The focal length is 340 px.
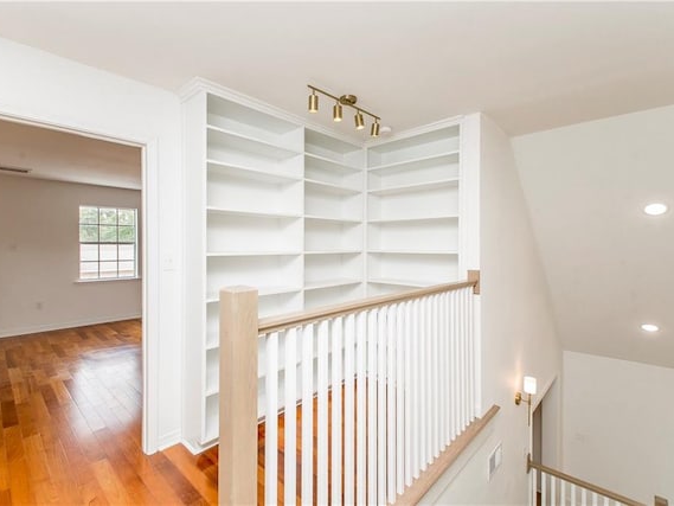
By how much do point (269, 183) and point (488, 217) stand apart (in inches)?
74.3

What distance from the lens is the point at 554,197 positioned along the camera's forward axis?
3451 mm

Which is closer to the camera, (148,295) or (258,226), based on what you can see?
(148,295)

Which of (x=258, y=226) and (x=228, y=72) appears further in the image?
(x=258, y=226)

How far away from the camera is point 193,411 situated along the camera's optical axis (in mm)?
2292

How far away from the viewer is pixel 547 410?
4875mm

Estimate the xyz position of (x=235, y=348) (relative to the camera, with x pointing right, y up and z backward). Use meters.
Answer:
(-0.32, -0.30, -1.05)

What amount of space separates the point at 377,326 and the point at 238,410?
0.82 metres

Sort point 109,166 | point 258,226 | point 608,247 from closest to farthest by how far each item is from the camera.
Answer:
point 258,226, point 608,247, point 109,166

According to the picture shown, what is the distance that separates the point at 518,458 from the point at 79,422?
4.05m

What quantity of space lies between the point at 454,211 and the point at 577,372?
11.9 feet

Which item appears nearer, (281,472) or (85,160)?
(281,472)

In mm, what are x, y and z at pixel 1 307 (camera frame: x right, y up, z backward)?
(-4985, -808, -4844)

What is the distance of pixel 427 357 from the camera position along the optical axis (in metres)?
2.08

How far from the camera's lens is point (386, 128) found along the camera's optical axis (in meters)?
3.09

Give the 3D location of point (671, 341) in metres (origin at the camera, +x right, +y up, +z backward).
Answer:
(3.92, -1.04, -4.14)

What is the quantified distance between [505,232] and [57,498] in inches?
145

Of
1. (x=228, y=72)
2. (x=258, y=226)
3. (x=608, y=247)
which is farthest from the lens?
(x=608, y=247)

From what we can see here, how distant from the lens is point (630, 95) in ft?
8.10

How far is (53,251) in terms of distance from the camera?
5.36 m

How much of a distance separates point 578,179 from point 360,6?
275 cm

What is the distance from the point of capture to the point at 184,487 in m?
1.96

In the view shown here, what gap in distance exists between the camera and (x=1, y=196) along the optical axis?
4.86m
